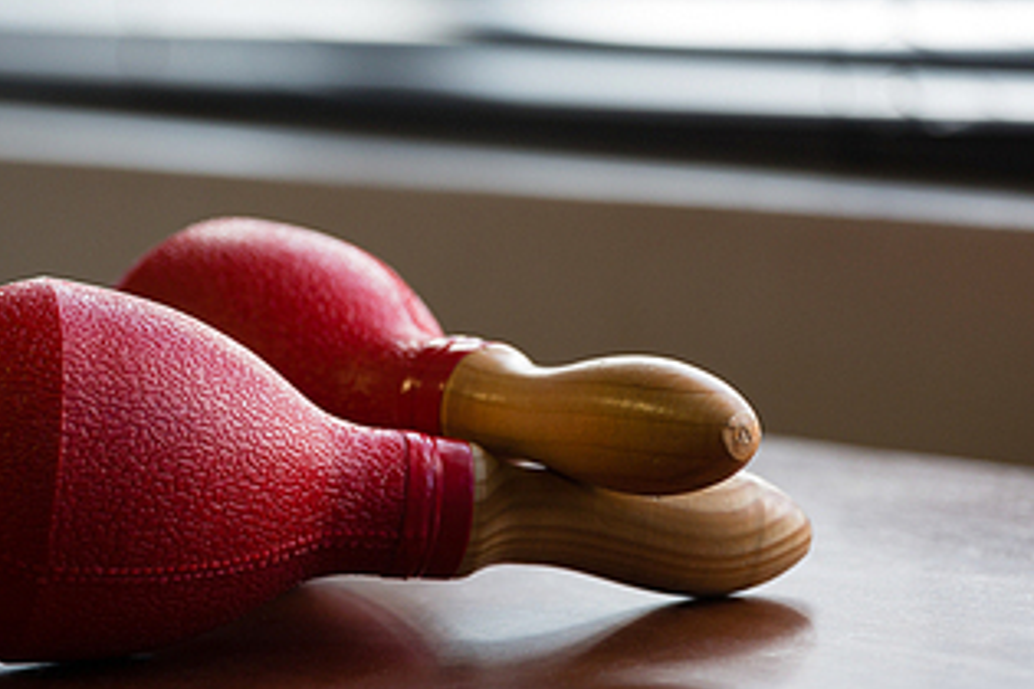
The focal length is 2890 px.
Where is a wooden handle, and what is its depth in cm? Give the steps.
Pixel: (635, 529)
Endpoints: (474, 516), (809, 542)
Size in pixels = √((809 − 474)² + (542 − 516)²) = 336 px
Real size ≈ 8.2 cm
Distance from the camera = focal length × real size / size in pixels = 2890 × 8.2 / 336 = 70.5 cm
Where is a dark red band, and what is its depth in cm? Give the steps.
Pixel: (438, 506)
Endpoints: (431, 575), (441, 441)
Size in pixels = √((441 − 431)² + (575 − 441)²) = 134 px
Real size ≈ 3.2 cm
Distance from the camera = focal length × real size / size in pixels = 2890 × 3.2 / 134 = 69.0 cm
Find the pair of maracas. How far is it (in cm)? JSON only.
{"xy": [251, 457], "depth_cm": 66.1}
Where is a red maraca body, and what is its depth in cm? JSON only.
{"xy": [126, 477], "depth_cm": 64.2}
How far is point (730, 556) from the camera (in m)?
0.717
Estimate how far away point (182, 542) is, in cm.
65.0
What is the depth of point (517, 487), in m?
0.708
